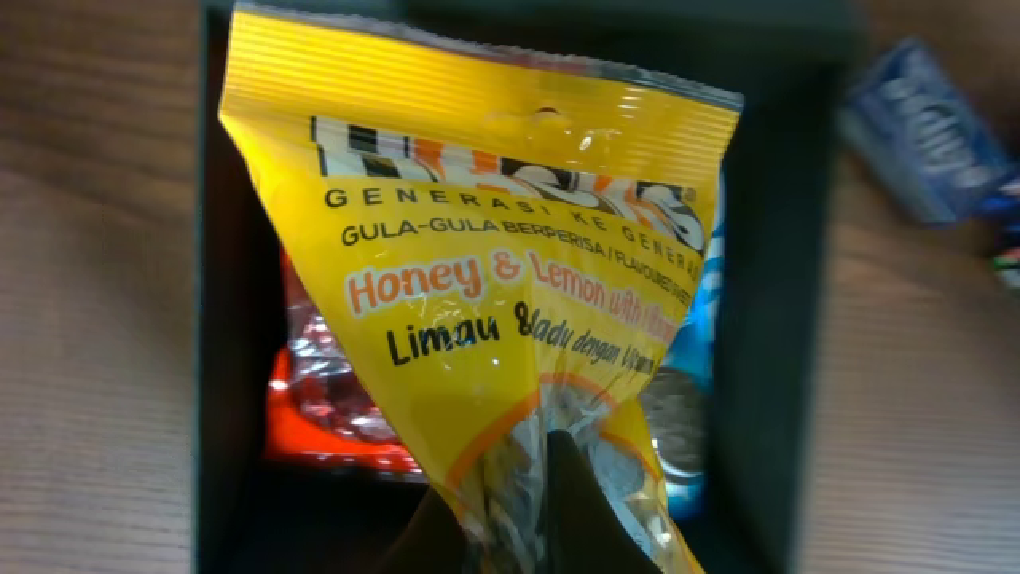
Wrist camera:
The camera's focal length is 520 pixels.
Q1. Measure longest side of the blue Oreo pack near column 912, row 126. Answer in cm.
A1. 7.9

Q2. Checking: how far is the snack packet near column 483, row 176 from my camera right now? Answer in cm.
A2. 11.6

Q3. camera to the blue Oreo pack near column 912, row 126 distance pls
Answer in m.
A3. 0.229

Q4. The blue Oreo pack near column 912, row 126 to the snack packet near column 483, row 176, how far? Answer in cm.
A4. 22.3

